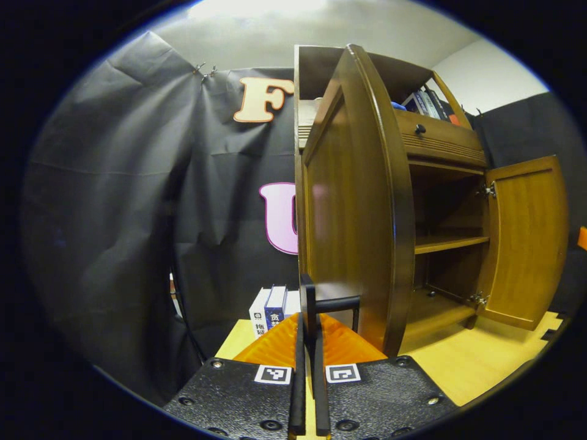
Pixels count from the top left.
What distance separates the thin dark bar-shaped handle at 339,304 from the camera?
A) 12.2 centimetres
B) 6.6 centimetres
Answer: A)
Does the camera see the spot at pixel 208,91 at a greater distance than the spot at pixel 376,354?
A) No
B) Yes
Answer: B)
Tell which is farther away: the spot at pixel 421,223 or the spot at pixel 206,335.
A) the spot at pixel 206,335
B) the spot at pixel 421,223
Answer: B)
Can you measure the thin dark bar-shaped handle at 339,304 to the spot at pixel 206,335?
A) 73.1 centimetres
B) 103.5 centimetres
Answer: A)
